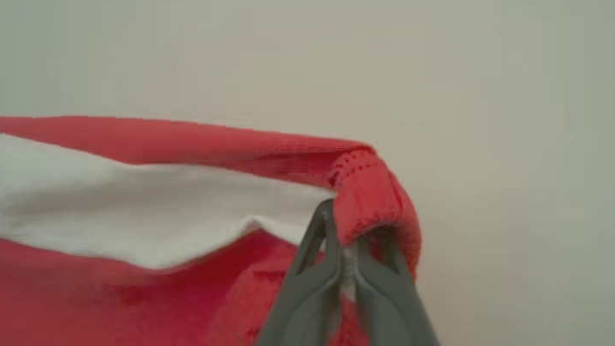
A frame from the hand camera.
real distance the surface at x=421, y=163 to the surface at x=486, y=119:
0.043 meters
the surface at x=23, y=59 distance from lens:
0.385 meters
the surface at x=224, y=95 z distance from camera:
0.297 meters
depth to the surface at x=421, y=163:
0.240 meters
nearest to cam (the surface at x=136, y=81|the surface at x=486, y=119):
The surface at x=486, y=119
